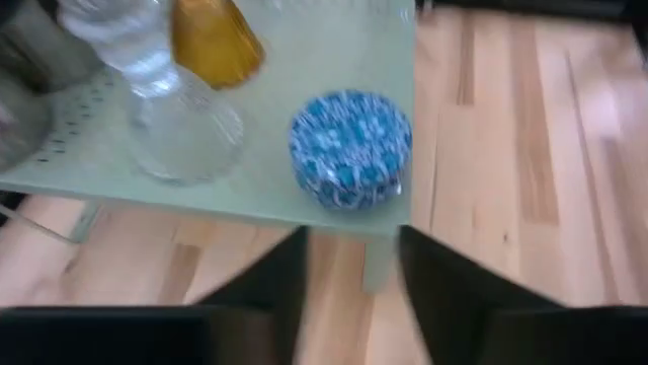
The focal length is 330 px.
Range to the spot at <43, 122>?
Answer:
Looking through the camera, the spot at <43, 122> is about 22.0 cm away.
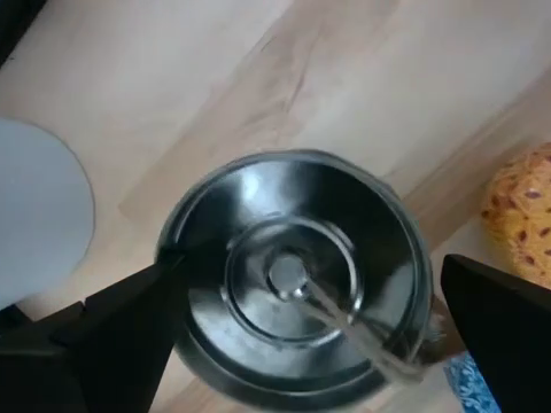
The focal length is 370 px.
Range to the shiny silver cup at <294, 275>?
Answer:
Looking through the camera, the shiny silver cup at <294, 275> is about 9.7 cm away.
